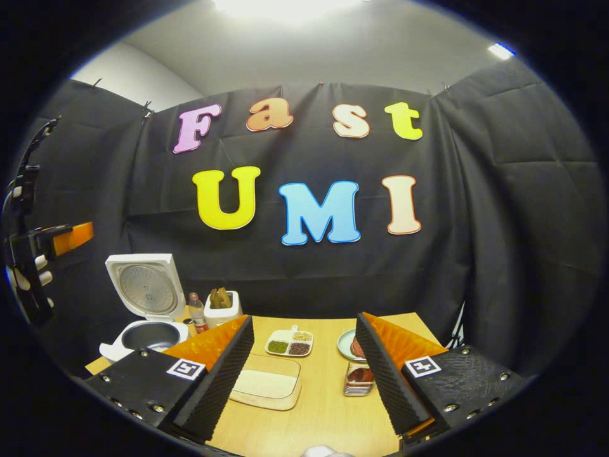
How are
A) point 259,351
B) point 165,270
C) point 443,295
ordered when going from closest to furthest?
1. point 165,270
2. point 259,351
3. point 443,295

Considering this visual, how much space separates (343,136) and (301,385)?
1.09 meters

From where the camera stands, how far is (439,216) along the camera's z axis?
83.3 cm

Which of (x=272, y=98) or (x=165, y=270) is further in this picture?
(x=272, y=98)

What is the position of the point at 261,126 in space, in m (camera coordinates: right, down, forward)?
(-0.202, -0.548, 0.841)

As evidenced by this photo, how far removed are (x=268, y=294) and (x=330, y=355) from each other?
1.420ft

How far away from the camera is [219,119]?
83.4cm

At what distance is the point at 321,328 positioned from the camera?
696 mm

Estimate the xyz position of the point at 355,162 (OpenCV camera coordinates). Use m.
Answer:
(0.229, -0.339, 0.854)

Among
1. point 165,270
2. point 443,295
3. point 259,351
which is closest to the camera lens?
point 165,270

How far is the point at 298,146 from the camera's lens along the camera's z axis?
850 millimetres

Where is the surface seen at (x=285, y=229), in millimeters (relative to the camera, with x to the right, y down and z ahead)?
(-82, 5, 858)

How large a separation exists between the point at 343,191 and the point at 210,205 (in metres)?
0.59

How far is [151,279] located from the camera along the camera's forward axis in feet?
1.41

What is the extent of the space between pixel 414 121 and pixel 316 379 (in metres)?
1.34

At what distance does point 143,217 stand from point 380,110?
140.6cm

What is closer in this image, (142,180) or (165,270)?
(165,270)

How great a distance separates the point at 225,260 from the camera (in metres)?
0.85

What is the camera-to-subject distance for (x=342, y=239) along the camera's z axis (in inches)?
33.96

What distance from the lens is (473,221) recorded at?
2.338 feet

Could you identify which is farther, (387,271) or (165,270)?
(387,271)

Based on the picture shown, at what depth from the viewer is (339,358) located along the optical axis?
504 millimetres

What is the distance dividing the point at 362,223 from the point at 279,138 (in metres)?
0.57
